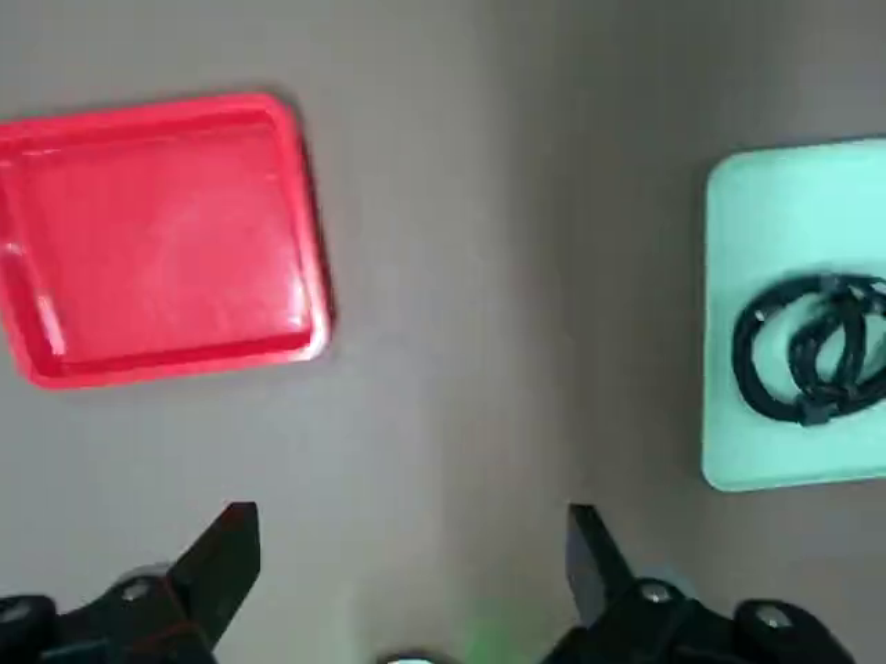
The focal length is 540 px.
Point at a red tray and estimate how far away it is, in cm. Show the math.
Position in the image: (159, 235)
Opposite edges: (142, 105), (175, 375)
Size in the image = √((175 − 142)² + (375 − 105)²) = 272 px
Actual size ≈ 26.6 cm
Distance from the camera = focal length × actual size ÷ size in the image = 540 × 26.6 ÷ 272 = 52.8 cm
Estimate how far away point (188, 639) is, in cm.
7.8
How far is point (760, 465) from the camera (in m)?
0.62
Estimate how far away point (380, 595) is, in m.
0.66
